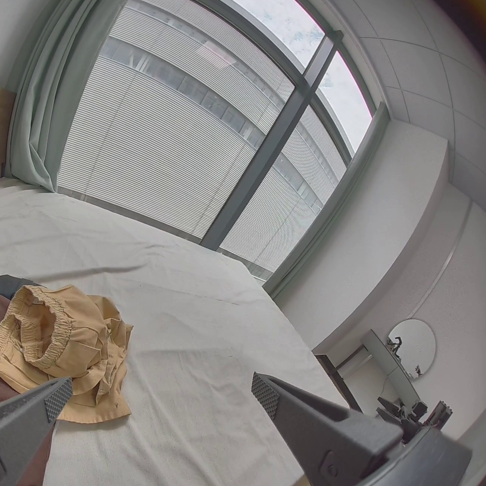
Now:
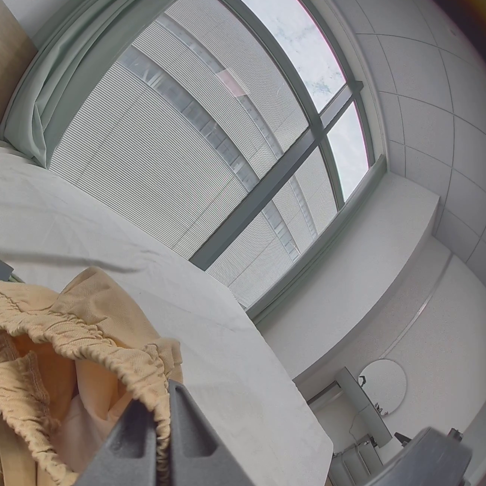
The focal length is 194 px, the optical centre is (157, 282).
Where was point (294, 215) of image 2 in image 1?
[298, 179]
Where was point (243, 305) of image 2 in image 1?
[263, 276]
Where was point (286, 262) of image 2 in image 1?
[300, 227]
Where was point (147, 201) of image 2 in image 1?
[148, 197]
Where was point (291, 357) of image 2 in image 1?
[317, 321]
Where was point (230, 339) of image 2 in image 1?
[231, 312]
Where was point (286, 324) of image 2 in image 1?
[307, 290]
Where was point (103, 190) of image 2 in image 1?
[107, 197]
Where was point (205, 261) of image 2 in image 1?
[214, 241]
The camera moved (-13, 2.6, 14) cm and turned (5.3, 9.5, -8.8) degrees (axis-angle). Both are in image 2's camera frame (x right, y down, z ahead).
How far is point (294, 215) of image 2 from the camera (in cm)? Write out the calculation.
Same point in image 1: (298, 179)
Lens distortion: too large to triangulate
Depth ≈ 150.3 cm
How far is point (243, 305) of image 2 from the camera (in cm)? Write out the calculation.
Same point in image 1: (263, 276)
Lens distortion: too large to triangulate
Depth ≈ 203.3 cm
